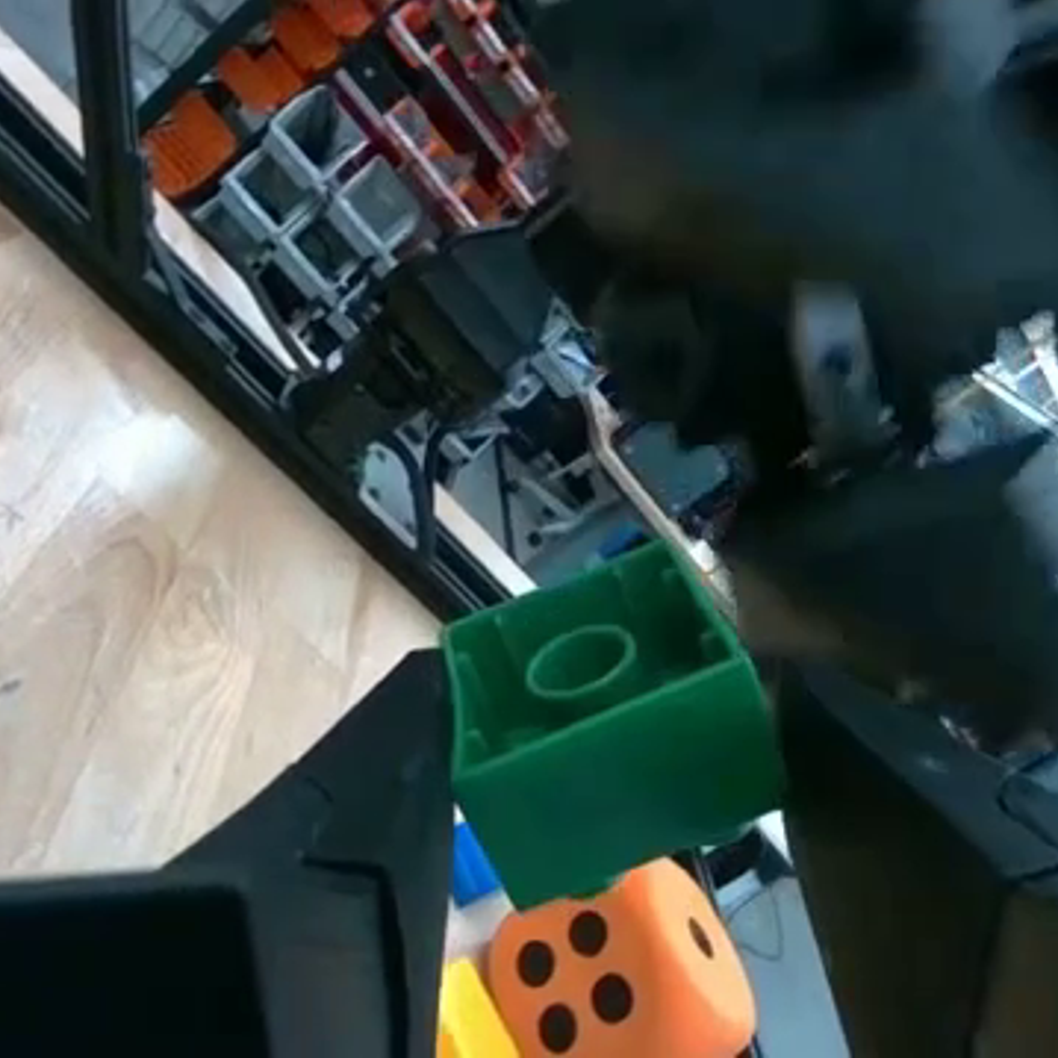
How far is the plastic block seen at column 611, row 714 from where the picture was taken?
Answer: 9.4 cm
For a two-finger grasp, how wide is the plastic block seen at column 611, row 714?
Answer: 3.2 cm
